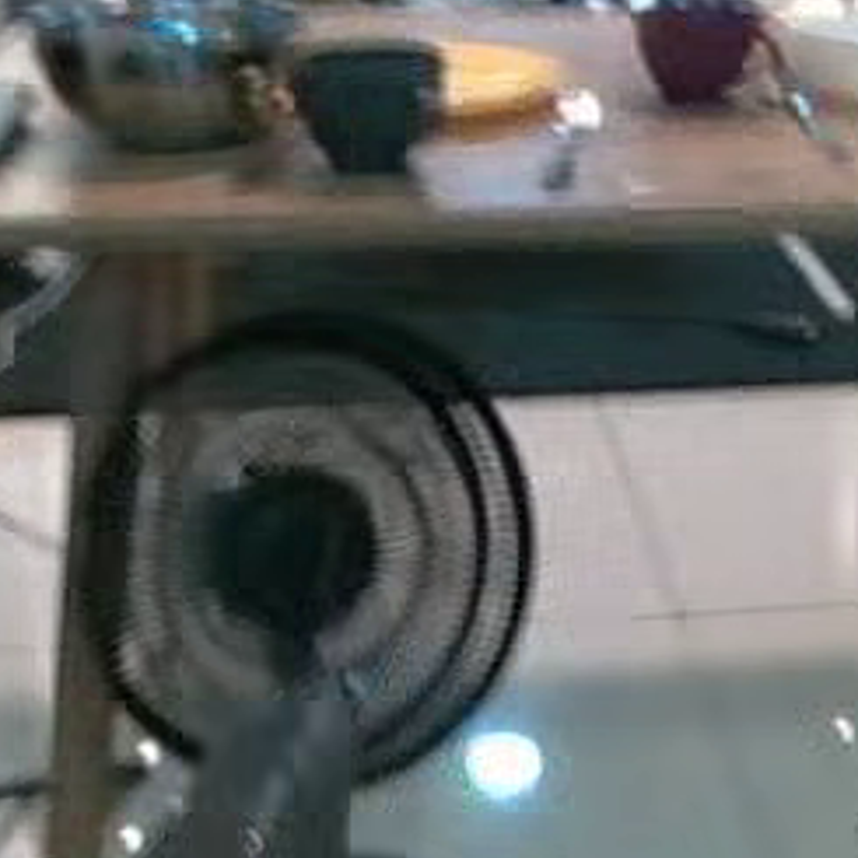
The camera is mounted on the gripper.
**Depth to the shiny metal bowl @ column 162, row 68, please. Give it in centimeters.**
Approximately 81.9 cm

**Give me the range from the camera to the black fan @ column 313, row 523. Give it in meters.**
Approximately 0.929 m

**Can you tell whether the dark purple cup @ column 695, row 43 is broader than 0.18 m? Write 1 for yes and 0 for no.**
0

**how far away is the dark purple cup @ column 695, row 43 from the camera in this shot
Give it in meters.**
Approximately 0.923 m

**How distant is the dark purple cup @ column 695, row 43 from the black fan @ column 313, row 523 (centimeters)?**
Approximately 39.5 cm

